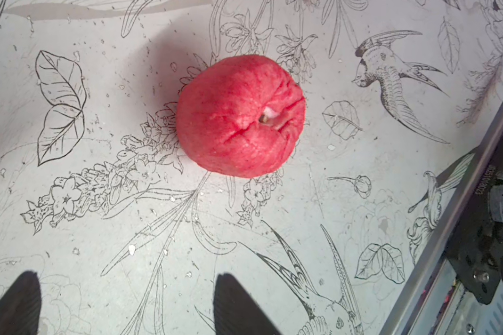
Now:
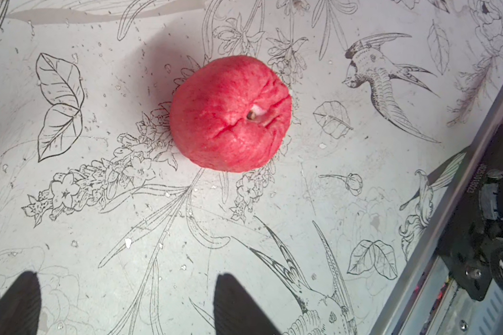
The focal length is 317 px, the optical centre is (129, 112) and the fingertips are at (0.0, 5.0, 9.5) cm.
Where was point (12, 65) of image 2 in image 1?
[11, 63]
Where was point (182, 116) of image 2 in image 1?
[190, 119]
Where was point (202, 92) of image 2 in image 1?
[212, 94]
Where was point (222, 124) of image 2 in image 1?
[233, 128]
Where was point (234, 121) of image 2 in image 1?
[246, 125]
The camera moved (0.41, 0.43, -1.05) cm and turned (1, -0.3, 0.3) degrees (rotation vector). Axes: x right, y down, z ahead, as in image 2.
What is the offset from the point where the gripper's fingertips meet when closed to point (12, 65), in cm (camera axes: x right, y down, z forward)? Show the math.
Same point in image 1: (11, 63)
Lens distortion: small
With the camera's turn undone = (11, 63) rotated by (-1, 0.3, -0.3) degrees = (13, 69)
Disparity in y = 69 - 65 = 4 px, too small to triangulate
Estimated depth ≈ 20.3 cm
Right of the camera ≈ -7.5 cm
Down from the camera ≈ -2.8 cm
From the fingertips = (right, down, depth) - fingertips = (-7.5, -2.8, 20.3) - (0.0, 5.0, 9.5) = (-7.5, -7.8, 10.8) cm
If I closed now, would that point be between the fingertips? no
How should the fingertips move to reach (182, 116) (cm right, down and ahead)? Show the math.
Same point in image 1: (190, 119)
Lens distortion: small
With the camera's turn undone = (190, 119) rotated by (-1, 0.3, -0.3) degrees = (192, 124)
Disparity in x = 192 - 182 = 10 px
Pixels from centre = 192 - 129 = 63 px
Depth = (focal length × move right - pixels from centre × move ahead) / disparity = (317 × 0.41 - 63 × (-1.05)) / 10 = (129.97 - (-66.15)) / 10 = 196.12 / 10 = 19.6 cm
Right of the camera = (x - centre x) × depth / focal length = (182 - 129) × 19.6 / 317 = 3.3 cm
Down from the camera = (y - centre y) × depth / focal length = (116 - 112) × 19.6 / 317 = 0.2 cm
From the fingertips = (right, down, depth) - fingertips = (3.3, 0.2, 19.6) - (0.0, 5.0, 9.5) = (3.3, -4.8, 10.1) cm
If I closed now, would that point be between the fingertips? no
